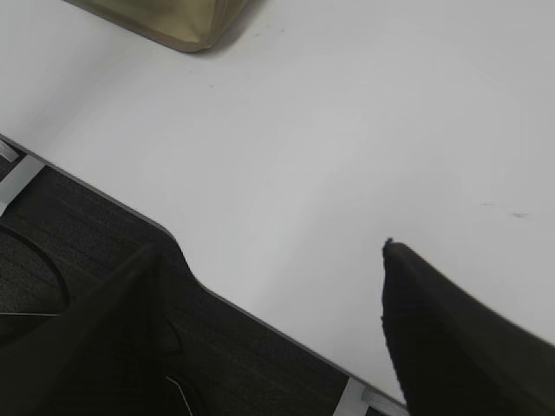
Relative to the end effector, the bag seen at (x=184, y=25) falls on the left.
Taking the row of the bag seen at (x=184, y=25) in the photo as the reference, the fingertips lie below it.
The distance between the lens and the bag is 37.2 centimeters.
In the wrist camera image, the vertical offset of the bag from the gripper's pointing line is 5.1 centimeters up.
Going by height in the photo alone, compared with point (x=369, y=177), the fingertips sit lower.
